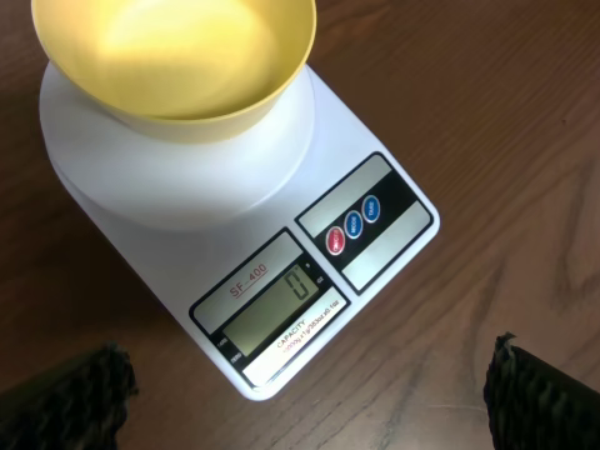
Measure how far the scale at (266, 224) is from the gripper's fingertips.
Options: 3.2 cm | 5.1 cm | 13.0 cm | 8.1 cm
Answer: 13.0 cm
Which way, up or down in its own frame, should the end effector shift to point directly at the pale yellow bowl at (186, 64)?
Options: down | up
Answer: up
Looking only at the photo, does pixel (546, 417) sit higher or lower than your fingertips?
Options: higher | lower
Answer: lower
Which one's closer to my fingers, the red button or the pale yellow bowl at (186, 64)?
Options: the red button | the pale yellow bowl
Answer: the red button
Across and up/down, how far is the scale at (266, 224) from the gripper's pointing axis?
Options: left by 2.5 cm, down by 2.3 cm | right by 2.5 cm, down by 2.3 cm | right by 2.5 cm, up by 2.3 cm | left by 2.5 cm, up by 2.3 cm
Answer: left by 2.5 cm, down by 2.3 cm
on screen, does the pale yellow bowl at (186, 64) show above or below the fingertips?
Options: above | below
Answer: above
